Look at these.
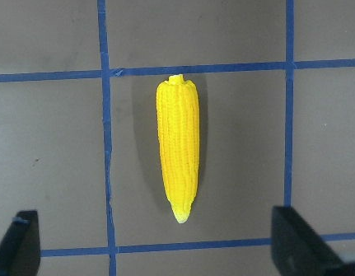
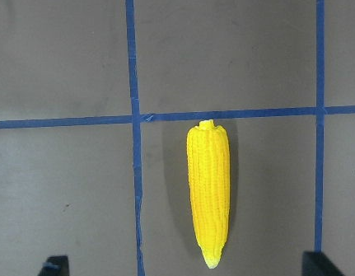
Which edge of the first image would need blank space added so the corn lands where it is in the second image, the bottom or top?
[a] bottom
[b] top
[b] top
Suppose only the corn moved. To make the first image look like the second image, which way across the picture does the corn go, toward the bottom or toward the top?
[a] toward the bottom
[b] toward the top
[a] toward the bottom
